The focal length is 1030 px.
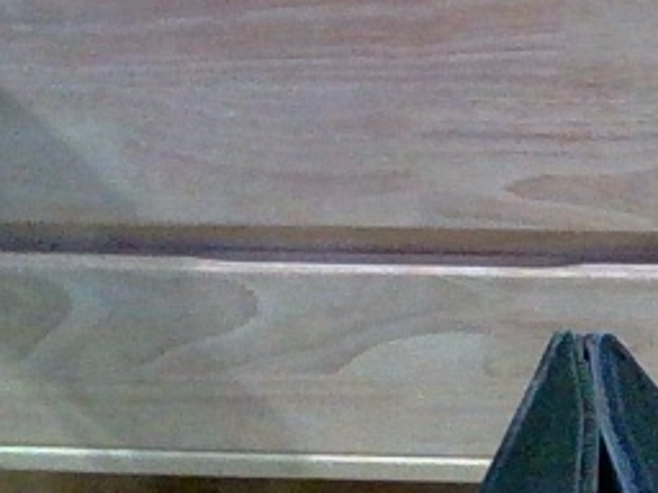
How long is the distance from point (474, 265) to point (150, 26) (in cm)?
19.0

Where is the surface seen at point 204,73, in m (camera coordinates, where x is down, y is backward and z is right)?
(-0.076, -0.454, -0.053)

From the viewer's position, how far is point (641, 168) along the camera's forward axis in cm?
44.9

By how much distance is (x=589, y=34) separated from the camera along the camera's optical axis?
16.24 inches

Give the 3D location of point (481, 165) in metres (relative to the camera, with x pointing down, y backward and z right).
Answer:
(-0.037, -0.462, 0.070)

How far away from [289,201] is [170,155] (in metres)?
0.06

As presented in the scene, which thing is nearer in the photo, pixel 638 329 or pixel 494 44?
pixel 494 44

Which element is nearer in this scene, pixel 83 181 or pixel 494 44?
pixel 494 44

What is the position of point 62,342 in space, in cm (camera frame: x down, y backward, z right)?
(4.9, -57.6, -13.8)

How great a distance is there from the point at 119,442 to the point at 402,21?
31.9 cm

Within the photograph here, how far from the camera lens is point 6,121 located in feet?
1.60

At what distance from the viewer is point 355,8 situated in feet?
1.39

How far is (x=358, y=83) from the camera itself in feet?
1.46

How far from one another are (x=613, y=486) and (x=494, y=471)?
0.01m

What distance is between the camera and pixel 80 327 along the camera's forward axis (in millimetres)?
567

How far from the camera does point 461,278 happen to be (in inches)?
19.94

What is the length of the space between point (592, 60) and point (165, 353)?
0.920 ft

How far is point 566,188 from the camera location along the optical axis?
0.46 meters

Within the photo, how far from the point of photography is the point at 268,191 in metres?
0.49

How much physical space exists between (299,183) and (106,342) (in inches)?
6.12
